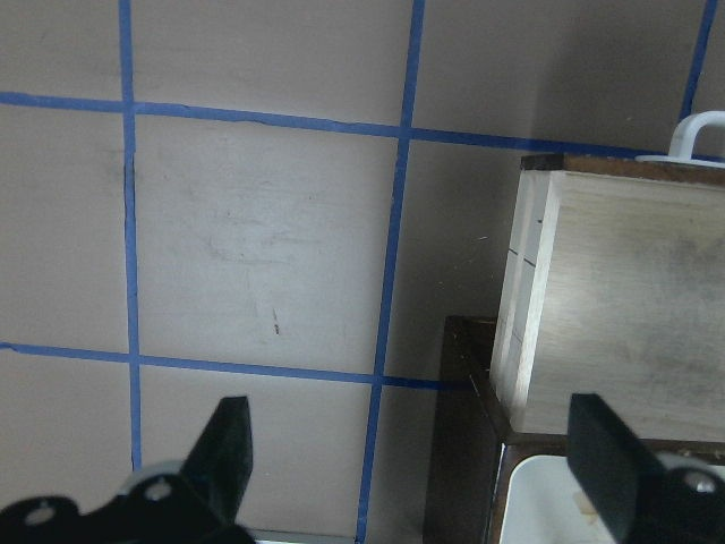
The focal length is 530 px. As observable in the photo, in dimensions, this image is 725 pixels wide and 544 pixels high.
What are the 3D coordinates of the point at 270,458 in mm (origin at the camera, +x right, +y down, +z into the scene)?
(-105, 194, 547)

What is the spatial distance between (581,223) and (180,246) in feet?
1.128

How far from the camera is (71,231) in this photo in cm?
48.5

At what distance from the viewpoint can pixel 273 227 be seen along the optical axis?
483 mm

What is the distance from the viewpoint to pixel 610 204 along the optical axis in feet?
1.161

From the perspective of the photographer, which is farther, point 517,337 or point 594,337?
point 594,337

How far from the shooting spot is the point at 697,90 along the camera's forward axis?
452mm

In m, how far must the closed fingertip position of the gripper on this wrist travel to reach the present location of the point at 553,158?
0.195

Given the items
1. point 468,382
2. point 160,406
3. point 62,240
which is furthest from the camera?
point 160,406

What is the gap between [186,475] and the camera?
0.108m

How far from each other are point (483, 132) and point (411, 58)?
0.087 meters

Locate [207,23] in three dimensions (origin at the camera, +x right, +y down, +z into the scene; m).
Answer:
(-0.136, -0.205, 0.439)

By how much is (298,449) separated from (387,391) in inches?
4.43

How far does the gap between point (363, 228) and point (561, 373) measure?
8.26 inches

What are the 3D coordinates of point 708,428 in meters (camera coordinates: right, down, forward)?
(0.249, 0.117, 0.390)

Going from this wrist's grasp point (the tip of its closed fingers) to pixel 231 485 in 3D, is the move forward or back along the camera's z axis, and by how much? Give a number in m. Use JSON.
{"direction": "back", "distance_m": 0.034}

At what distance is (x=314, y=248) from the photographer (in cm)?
48.9

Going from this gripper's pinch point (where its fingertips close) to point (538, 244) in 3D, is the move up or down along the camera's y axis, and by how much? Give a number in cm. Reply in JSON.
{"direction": "up", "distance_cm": 5.4}

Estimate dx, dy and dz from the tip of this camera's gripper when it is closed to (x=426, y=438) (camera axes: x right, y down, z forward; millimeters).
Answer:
(44, 132, 381)

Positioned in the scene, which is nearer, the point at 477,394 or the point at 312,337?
the point at 477,394

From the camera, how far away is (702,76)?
450mm

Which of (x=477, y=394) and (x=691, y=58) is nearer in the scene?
(x=477, y=394)

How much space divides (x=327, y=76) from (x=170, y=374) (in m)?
0.321

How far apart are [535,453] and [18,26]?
1.686ft

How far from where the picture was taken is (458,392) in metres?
0.429

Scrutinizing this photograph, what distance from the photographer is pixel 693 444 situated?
1.060 ft

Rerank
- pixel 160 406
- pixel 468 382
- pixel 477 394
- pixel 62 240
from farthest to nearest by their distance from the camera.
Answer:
1. pixel 160 406
2. pixel 62 240
3. pixel 468 382
4. pixel 477 394
